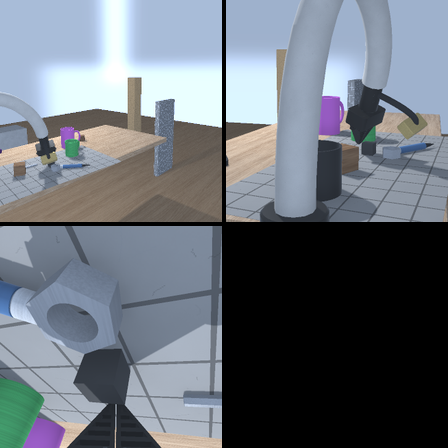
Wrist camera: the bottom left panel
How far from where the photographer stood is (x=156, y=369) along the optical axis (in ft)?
0.433

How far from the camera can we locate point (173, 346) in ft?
0.360

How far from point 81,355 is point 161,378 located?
2.52 inches

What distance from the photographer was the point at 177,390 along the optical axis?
0.148m

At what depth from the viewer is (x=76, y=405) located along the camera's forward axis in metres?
0.228

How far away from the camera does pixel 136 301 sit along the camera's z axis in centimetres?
9.1

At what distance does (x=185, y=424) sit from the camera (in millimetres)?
198

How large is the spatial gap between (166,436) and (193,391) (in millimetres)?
140

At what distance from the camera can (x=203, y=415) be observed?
0.564ft

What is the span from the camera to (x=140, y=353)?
0.401ft

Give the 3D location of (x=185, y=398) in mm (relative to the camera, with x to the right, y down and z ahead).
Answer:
(61, 50, 145)

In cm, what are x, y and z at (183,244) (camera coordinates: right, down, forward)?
(2.8, -3.5, 6.8)

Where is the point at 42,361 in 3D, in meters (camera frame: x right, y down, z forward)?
(-0.060, 0.021, 0.160)

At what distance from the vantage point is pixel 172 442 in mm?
261
